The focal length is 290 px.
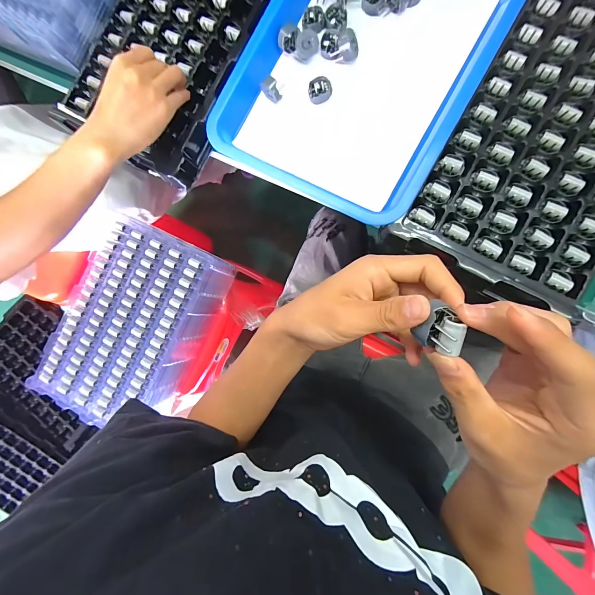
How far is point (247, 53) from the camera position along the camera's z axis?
34.9 centimetres

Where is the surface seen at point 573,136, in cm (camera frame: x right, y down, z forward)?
(28.7, -16.8, 29.9)

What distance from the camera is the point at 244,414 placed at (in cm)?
30.5

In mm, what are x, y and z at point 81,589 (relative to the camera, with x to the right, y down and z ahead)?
(-97, 130, 128)

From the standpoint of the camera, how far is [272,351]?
259mm

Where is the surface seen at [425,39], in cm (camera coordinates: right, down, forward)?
(15.6, -31.4, 35.0)

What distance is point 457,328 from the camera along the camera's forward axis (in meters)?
0.163

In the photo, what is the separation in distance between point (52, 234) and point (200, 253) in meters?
0.225

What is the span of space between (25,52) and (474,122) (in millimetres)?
610

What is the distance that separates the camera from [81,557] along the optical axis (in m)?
0.137

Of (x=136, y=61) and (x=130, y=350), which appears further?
(x=130, y=350)

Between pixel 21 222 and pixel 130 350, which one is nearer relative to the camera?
pixel 21 222

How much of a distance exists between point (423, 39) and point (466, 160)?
0.555 feet

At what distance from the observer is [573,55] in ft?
0.996

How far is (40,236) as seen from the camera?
0.309 metres

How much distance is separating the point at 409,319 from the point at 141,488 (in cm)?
19.7

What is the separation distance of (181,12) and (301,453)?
1.827ft

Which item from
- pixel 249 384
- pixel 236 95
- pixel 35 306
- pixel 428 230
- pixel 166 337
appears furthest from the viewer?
pixel 35 306

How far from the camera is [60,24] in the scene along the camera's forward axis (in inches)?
14.56

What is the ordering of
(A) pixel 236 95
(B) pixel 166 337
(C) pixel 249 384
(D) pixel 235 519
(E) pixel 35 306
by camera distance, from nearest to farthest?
(D) pixel 235 519 < (C) pixel 249 384 < (A) pixel 236 95 < (B) pixel 166 337 < (E) pixel 35 306

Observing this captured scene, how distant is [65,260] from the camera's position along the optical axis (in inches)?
26.52

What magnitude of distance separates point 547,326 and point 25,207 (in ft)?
1.415

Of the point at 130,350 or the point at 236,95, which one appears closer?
the point at 236,95
